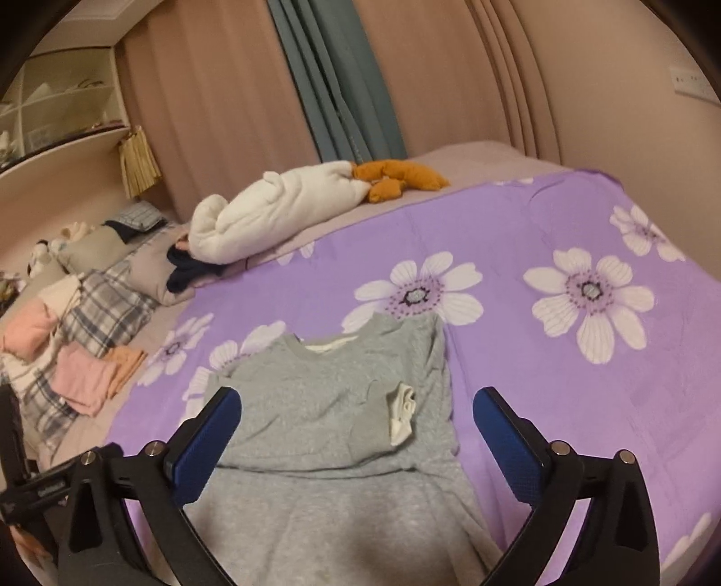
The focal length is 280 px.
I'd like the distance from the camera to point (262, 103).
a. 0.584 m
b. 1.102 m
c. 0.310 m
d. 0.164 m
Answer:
b. 1.102 m
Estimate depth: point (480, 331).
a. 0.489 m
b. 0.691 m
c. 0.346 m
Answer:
c. 0.346 m
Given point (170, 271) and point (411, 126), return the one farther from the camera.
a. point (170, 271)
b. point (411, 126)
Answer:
b. point (411, 126)
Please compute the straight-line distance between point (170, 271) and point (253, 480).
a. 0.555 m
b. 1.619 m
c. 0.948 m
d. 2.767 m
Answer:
c. 0.948 m
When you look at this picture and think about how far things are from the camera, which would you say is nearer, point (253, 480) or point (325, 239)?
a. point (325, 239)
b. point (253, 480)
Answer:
b. point (253, 480)
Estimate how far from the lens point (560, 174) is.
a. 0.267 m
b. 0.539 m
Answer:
b. 0.539 m
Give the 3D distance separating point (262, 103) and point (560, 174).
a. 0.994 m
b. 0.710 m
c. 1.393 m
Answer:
c. 1.393 m
